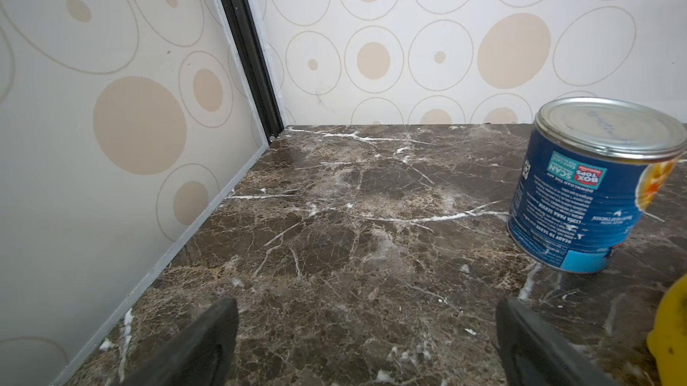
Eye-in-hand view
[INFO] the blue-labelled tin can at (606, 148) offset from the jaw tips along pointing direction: 87 millimetres.
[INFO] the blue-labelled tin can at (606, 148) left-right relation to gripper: Right.
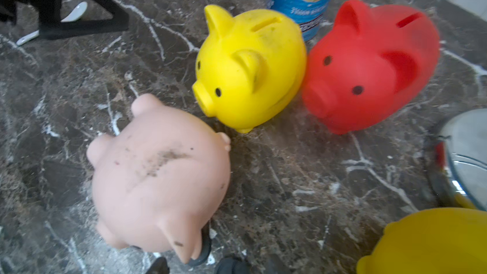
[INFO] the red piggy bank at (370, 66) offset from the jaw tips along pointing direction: 111 millimetres.
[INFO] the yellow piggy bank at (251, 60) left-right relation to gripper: Right.
